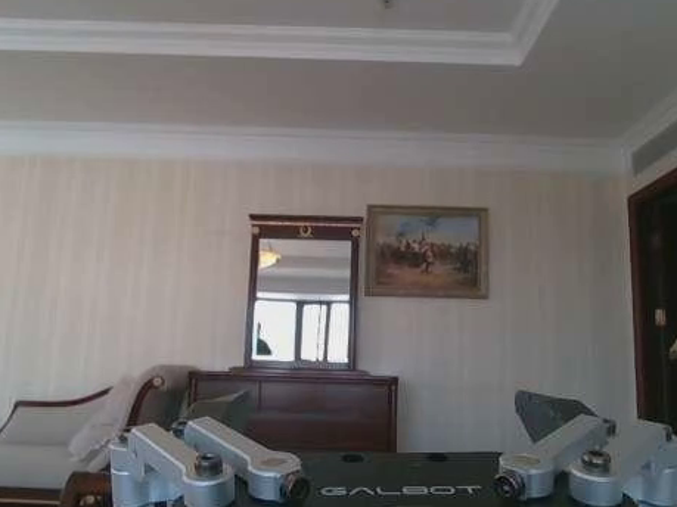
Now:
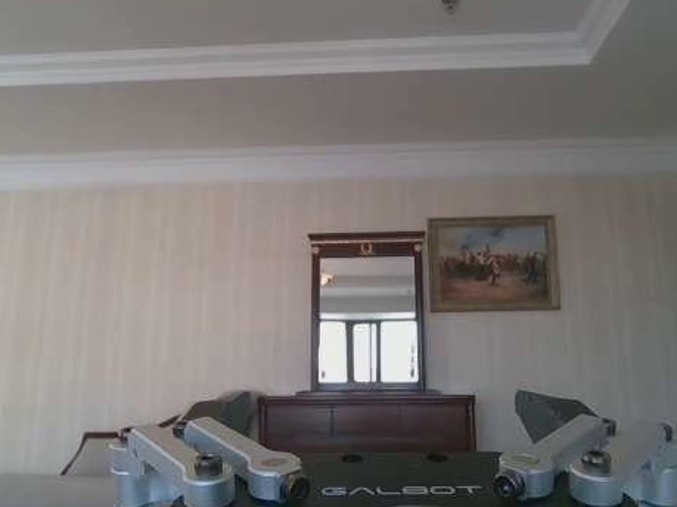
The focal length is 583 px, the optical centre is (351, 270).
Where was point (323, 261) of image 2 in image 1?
[263, 241]
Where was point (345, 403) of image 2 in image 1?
[276, 380]
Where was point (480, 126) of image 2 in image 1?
[420, 117]
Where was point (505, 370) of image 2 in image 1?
[432, 354]
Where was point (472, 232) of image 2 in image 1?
[409, 220]
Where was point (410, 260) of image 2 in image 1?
[348, 244]
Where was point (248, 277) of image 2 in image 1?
[187, 254]
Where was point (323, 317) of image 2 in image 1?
[258, 296]
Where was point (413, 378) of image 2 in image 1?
[342, 358]
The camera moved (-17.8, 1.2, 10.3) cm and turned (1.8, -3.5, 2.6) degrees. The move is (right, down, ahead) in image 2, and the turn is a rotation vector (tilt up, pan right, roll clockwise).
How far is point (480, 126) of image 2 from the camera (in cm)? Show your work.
Match in image 1: (420, 117)
Lens distortion: small
With the camera's turn undone = (420, 117) rotated by (-1.8, 3.5, -2.6) degrees = (449, 131)
Disparity in x = 449 − 480 = -31 px
Pixels from centre = 449 − 351 = 98 px
Depth = (focal length × move right − pixels from centre × move ahead) ÷ disparity = (583 × (-17.8) − 98 × 10.3) ÷ (-31) = (-10377.4 − 1009.4) ÷ (-31) = -11386.8 ÷ (-31) = 367.3 cm
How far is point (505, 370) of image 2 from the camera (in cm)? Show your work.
Match in image 1: (432, 354)
Lens distortion: small
With the camera's turn undone = (432, 354) rotated by (-1.8, 3.5, -2.6) degrees = (473, 369)
Disparity in x = 473 − 505 = -32 px
Pixels from centre = 473 − 351 = 122 px
Depth = (focal length × move right − pixels from centre × move ahead) ÷ disparity = (583 × (-17.8) − 122 × 10.3) ÷ (-32) = (-10377.4 − 1256.6) ÷ (-32) = -11634 ÷ (-32) = 363.6 cm
